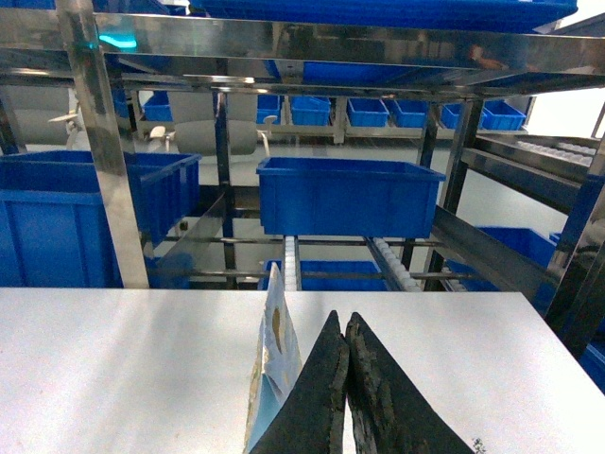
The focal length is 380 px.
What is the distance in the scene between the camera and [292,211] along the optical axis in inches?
37.67

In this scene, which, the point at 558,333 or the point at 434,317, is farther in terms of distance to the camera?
the point at 558,333

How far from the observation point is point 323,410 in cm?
6.6

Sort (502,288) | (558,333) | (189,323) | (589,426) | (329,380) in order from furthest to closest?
(502,288) → (558,333) → (189,323) → (589,426) → (329,380)

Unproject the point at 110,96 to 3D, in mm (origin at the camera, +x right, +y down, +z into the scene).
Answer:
(-216, -154, 412)

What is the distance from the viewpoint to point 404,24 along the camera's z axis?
0.410 meters

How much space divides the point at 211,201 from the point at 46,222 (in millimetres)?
698

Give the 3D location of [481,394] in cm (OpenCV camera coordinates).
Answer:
(19.2, 17.3, 40.6)

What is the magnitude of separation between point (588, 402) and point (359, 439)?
0.457m

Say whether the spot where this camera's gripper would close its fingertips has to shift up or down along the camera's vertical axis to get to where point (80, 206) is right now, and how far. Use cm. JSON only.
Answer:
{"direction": "up", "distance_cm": 6.7}

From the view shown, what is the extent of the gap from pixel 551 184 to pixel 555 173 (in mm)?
81

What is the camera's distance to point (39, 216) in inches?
22.13

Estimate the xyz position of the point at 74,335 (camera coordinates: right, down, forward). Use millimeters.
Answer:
(-286, 123, 463)

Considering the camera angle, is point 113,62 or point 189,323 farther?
point 189,323

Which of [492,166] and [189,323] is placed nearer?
[189,323]

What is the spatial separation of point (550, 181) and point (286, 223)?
0.592 m

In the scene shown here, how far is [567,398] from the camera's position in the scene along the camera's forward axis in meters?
0.404

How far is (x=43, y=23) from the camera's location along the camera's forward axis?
14.67 inches

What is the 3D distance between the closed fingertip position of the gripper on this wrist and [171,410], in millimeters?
346

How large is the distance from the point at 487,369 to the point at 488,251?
1.515 ft

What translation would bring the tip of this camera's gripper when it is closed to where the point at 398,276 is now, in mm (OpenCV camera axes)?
(178, 59, 657)

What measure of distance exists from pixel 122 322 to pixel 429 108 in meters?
1.040

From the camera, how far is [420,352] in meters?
0.459

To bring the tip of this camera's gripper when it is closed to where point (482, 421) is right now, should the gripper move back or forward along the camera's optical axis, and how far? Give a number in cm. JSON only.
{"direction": "forward", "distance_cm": 27.7}

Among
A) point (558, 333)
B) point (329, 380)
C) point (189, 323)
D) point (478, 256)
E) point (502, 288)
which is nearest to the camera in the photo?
point (329, 380)

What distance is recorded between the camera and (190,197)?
113.9cm

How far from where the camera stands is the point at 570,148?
3.931 feet
